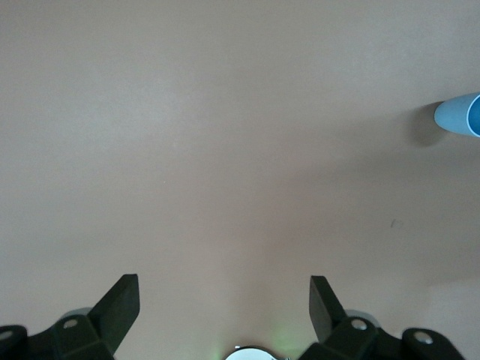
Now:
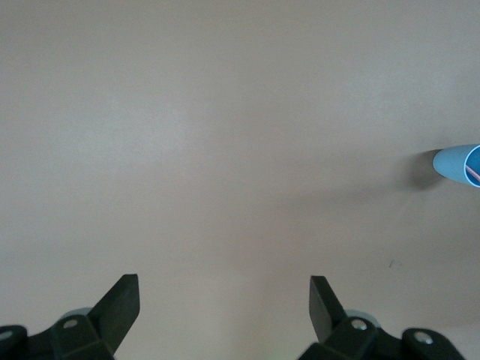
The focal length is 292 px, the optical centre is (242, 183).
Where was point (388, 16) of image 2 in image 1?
out of view
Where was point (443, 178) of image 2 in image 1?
[445, 132]
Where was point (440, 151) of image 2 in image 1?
[442, 103]
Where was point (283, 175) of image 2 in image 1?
[278, 140]
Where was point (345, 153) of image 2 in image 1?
[341, 112]
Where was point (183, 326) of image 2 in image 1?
[188, 297]
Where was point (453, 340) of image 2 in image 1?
[455, 294]
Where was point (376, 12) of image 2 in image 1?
out of view
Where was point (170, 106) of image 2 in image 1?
[155, 75]
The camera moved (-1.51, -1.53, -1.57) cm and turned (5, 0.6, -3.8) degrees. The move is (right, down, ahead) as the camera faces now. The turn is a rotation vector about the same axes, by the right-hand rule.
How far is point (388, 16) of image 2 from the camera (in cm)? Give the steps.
Match in image 1: out of view, so can't triangulate
Depth ≈ 56.5 cm
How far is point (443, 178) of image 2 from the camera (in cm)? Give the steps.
Match in image 1: (445, 132)
Lens distortion: small
Without the rotation = (445, 132) rotated by (-5, -0.6, 3.8) degrees = (441, 171)
Parallax in y = 171 - 178 = -7 px, too small to triangulate
Depth ≈ 61.0 cm
